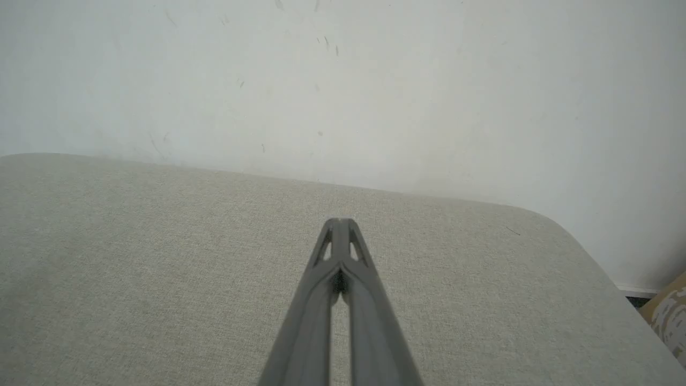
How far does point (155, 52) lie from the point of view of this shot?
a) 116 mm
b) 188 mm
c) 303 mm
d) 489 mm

d

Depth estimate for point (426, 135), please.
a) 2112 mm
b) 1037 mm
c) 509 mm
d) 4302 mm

c

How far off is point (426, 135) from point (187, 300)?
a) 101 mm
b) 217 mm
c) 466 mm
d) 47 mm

c

